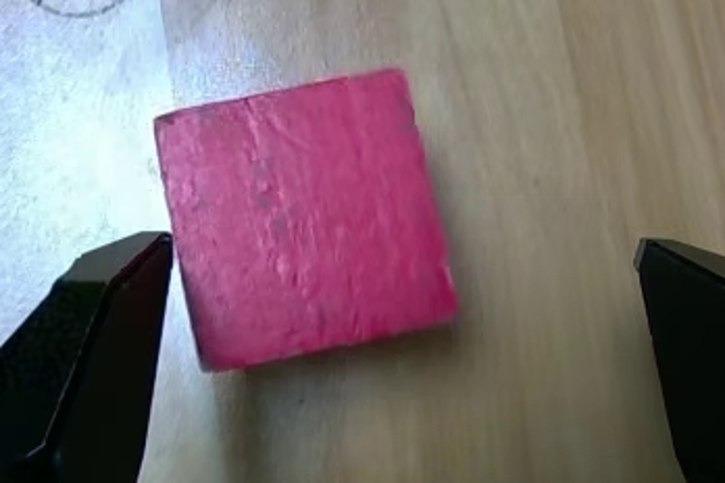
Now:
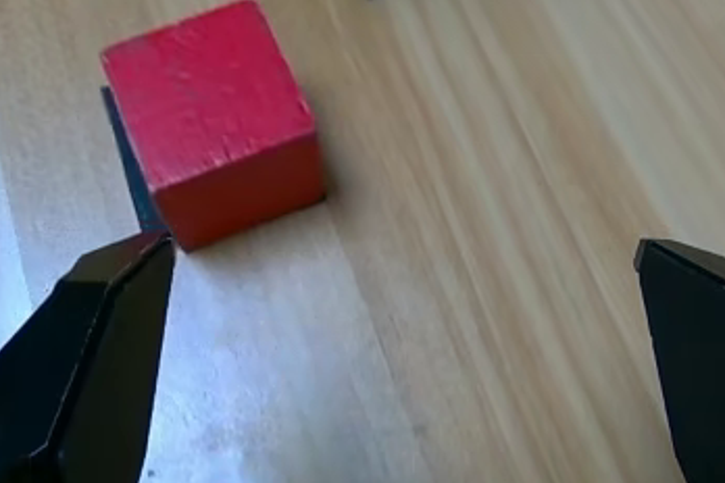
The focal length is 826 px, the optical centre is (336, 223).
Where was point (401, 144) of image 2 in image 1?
out of view
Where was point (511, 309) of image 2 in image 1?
out of view
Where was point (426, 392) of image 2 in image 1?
out of view
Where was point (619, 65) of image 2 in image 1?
out of view
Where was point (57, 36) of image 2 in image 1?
out of view
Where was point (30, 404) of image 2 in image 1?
on the gripper
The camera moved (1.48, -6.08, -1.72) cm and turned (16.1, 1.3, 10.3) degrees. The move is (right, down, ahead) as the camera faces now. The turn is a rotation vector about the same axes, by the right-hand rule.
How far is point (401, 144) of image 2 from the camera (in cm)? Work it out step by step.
Same point in image 1: out of view, so can't triangulate
Estimated depth ≈ 22.3 cm
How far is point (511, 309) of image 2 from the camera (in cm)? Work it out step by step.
Same point in image 1: out of view, so can't triangulate
Estimated depth ≈ 20.5 cm
